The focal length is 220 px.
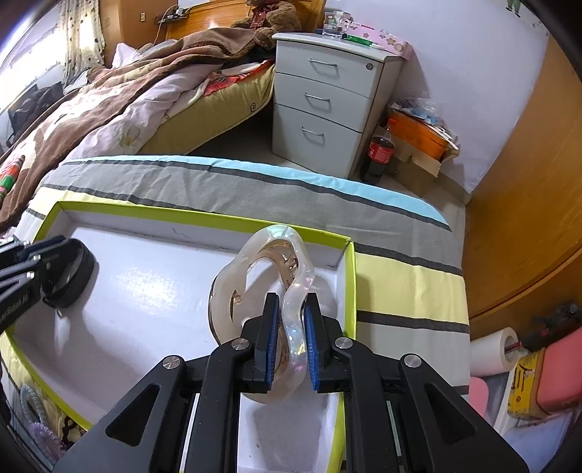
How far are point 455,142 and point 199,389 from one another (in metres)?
1.183

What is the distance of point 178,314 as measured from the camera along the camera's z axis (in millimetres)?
125

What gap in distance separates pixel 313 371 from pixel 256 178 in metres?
0.166

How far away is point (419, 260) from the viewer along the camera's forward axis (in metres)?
0.162

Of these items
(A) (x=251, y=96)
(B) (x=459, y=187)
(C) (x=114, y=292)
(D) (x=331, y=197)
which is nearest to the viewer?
(C) (x=114, y=292)

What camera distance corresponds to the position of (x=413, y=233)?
0.176 metres

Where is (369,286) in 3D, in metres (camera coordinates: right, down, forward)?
(0.056, 0.029, 0.147)

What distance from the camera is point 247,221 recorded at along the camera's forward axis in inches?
5.09

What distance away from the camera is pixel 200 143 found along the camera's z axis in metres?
0.653

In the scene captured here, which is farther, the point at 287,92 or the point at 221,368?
the point at 287,92

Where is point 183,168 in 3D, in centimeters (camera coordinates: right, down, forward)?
(-10.4, -7.5, 19.5)

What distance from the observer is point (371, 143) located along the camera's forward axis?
794 mm

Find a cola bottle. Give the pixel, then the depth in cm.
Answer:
(380,153), 78.0 cm

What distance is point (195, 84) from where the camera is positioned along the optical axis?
55.2cm

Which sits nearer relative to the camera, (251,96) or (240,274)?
(240,274)

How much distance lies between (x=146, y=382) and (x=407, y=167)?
3.479 feet

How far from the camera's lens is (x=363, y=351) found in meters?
0.069

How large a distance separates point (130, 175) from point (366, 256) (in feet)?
0.802
